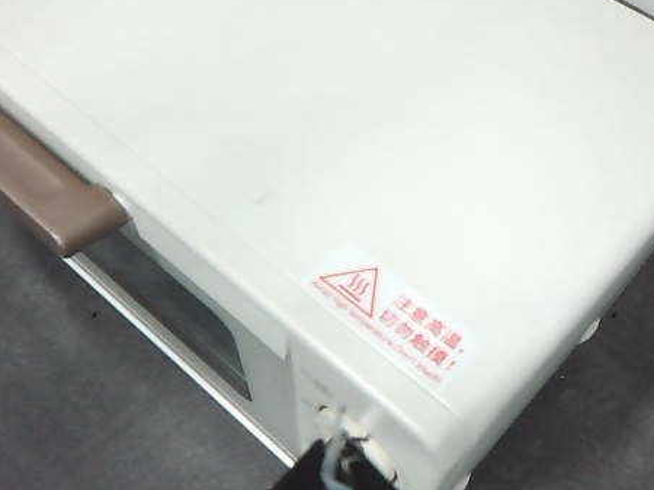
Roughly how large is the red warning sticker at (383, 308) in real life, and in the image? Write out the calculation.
Real span ≈ 5.1 cm
Edges: (323, 262), (459, 367)
Apparent span = sqrt((459 - 323)^2 + (367 - 262)^2) = 172 px
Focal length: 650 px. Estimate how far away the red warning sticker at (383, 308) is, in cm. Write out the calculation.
Distance from the camera = focal length * real span / apparent span = 650 * 5.1 / 172 = 19.3 cm
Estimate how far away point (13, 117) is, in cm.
24.2
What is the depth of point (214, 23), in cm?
24.6
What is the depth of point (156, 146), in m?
0.218
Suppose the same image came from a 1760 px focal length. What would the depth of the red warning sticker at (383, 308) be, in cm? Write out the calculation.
Distance from the camera = focal length * real span / apparent span = 1760 * 5.1 / 172 = 52.2 cm
